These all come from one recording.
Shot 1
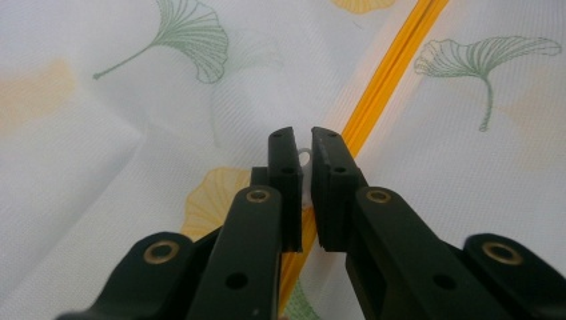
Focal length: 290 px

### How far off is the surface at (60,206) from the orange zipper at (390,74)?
About 14 cm, straight-line.

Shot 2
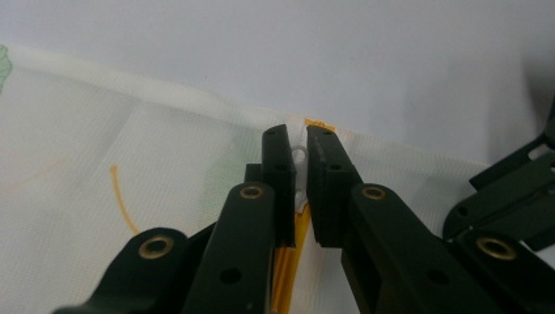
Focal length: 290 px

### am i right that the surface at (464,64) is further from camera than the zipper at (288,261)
yes

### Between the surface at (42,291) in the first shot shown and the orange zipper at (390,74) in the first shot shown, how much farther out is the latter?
4 cm behind.

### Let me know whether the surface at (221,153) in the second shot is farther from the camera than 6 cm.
yes

